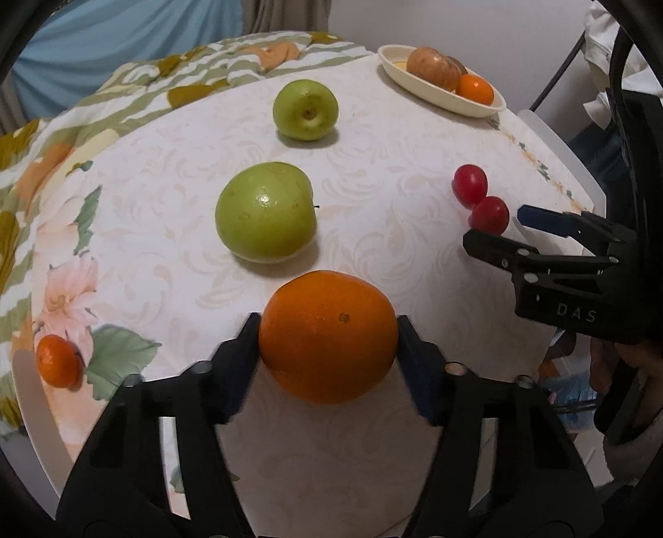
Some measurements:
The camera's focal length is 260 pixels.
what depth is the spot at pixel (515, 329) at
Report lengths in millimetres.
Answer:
~139 millimetres.
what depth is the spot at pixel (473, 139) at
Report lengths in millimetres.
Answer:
~242 millimetres.
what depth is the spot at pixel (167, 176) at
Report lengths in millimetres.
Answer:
~169 millimetres.
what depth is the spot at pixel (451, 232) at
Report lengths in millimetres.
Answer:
~171 millimetres.
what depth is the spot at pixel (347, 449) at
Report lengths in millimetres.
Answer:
~102 millimetres.
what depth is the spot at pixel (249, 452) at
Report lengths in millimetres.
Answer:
~96 millimetres.
